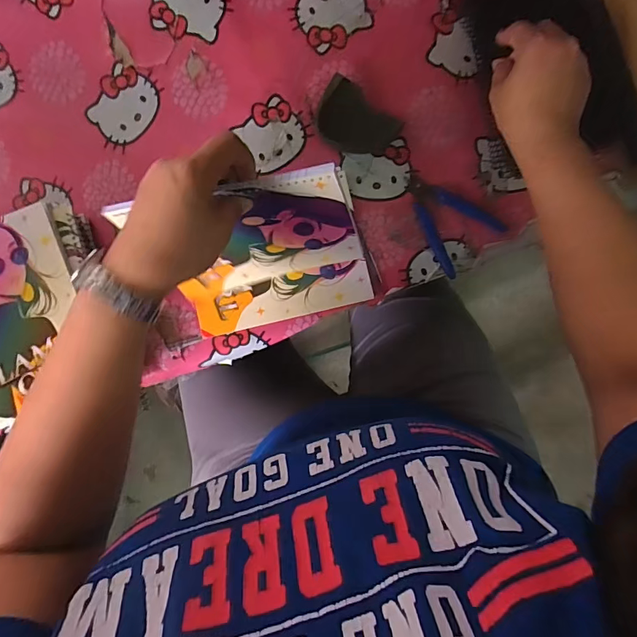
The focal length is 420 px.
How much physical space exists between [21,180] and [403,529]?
0.532m

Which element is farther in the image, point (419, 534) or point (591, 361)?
point (591, 361)

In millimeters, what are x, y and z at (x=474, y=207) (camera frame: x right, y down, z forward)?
(176, -126, 472)

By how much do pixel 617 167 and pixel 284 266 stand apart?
0.366 meters

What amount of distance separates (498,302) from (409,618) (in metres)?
1.087

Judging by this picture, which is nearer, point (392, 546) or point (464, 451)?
point (392, 546)

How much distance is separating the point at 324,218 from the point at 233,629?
0.297 m

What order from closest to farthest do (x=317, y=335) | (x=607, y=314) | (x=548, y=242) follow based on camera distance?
(x=607, y=314) → (x=548, y=242) → (x=317, y=335)

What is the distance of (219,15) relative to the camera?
463mm

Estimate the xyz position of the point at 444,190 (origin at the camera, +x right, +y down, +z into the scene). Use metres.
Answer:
(0.142, -0.144, 0.469)

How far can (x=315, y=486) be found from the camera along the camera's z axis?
0.255 meters

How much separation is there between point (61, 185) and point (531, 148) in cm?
48.9

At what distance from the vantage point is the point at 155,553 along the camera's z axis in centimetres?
24.1

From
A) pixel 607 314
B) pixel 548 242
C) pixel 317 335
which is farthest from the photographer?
pixel 317 335

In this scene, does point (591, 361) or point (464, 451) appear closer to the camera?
point (464, 451)

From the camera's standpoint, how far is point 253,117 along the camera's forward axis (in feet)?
1.536

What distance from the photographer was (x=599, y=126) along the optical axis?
428mm

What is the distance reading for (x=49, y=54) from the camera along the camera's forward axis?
468 millimetres

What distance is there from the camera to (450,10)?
0.455 m

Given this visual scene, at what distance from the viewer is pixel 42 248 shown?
42.1 centimetres

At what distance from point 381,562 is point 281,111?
44.5cm

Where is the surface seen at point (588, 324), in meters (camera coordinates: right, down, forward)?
(0.215, 0.005, 0.332)

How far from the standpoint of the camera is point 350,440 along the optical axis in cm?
27.8
